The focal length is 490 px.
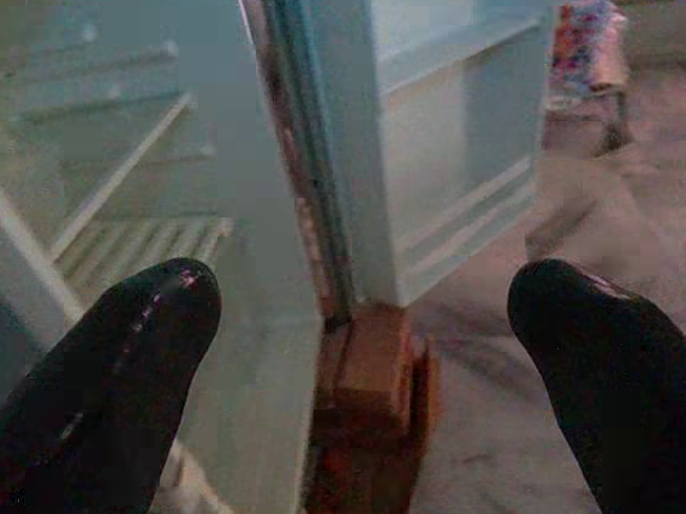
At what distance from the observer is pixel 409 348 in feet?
2.918

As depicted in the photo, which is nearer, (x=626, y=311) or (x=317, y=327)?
(x=626, y=311)

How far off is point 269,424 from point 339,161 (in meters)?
0.348

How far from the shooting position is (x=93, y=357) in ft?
0.216

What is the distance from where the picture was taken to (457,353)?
3.283 feet

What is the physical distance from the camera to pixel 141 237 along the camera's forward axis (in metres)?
0.585

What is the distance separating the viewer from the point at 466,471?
33.02 inches

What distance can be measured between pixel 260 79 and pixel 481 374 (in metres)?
0.702

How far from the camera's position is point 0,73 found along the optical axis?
550 millimetres

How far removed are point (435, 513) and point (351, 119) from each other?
63.6 cm

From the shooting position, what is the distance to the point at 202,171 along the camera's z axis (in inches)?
23.60

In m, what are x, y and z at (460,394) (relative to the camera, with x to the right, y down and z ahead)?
(0.224, 0.262, 0.936)

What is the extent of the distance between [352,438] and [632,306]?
0.831 meters

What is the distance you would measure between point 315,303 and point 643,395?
2.281ft

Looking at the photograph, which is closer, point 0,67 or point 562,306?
point 562,306

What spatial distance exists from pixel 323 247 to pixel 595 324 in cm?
65.4

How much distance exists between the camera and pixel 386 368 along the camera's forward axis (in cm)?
79.1

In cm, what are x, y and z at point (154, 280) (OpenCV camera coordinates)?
(-3.2, 0.4, 8.4)

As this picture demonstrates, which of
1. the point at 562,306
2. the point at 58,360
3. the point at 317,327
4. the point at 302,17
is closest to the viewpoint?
the point at 58,360

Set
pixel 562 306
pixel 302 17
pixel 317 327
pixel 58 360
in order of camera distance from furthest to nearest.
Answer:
1. pixel 317 327
2. pixel 302 17
3. pixel 562 306
4. pixel 58 360

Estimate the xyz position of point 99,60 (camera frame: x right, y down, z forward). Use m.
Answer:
(-0.268, -0.216, 0.531)

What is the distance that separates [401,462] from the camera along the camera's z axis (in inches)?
32.37
